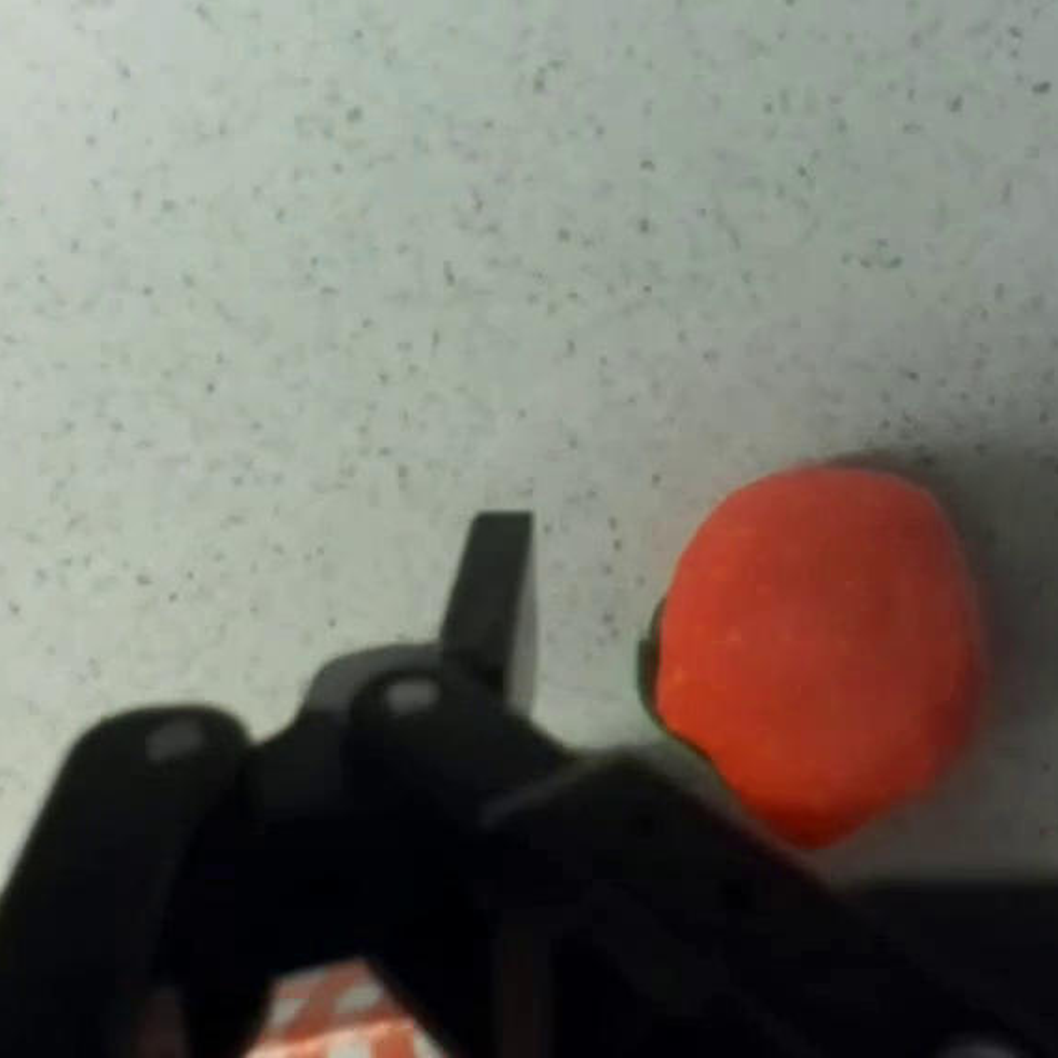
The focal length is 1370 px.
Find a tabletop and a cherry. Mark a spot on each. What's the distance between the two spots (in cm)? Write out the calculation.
Tabletop: pixel (174, 239), depth ≈ 23.9 cm
Cherry: pixel (818, 649), depth ≈ 20.0 cm
Difference across the image ≈ 12.5 cm
Depth difference = 23.9 - 20.0 = 3.9 cm
Straight-line distance = sqrt(difference across the image^2 + depth difference^2) = sqrt(12.5^2 + 3.9^2) = 13.1 cm
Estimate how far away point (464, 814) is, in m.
0.098
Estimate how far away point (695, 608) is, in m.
0.213
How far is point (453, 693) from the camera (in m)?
0.116
